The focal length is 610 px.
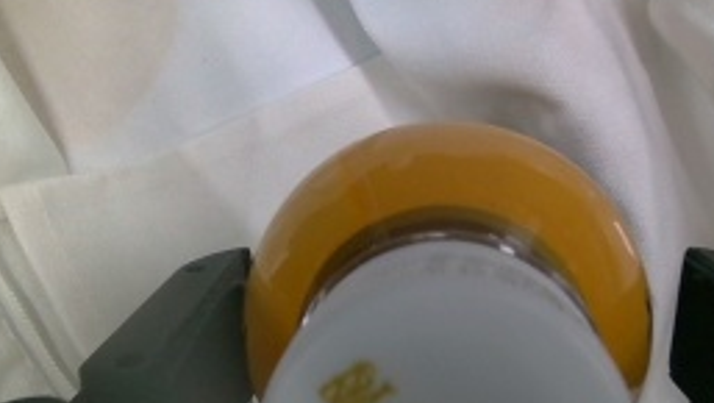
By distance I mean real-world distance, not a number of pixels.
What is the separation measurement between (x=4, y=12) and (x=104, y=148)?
0.06 m

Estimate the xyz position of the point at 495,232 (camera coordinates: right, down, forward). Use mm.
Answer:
(18, 4, 76)

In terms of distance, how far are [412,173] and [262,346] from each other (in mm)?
32

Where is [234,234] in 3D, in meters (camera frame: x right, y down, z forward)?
(-0.042, 0.012, 0.215)

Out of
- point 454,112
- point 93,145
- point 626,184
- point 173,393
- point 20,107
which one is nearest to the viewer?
point 173,393

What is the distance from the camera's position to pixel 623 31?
137 millimetres

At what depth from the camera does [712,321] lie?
0.08 m

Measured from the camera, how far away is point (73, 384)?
168 mm

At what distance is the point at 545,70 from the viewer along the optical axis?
0.441 feet

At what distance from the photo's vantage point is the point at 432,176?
0.263 ft

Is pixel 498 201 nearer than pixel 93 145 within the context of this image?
Yes

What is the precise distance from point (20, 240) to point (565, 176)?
158 millimetres

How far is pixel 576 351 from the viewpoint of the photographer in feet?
0.17

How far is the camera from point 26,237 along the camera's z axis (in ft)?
0.59

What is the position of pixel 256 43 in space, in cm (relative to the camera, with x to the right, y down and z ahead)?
(-3.3, -5.4, 21.5)

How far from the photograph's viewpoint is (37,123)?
8.06 inches

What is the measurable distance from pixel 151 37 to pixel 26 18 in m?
0.04

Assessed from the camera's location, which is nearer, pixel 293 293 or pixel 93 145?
pixel 293 293

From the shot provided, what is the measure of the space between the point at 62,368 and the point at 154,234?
0.06 meters

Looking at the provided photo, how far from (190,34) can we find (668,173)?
0.528 feet

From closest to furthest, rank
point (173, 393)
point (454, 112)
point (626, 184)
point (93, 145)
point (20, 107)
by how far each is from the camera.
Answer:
point (173, 393) → point (626, 184) → point (454, 112) → point (20, 107) → point (93, 145)

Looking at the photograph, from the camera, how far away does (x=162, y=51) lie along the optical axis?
0.22m

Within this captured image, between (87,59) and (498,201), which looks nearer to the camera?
(498,201)
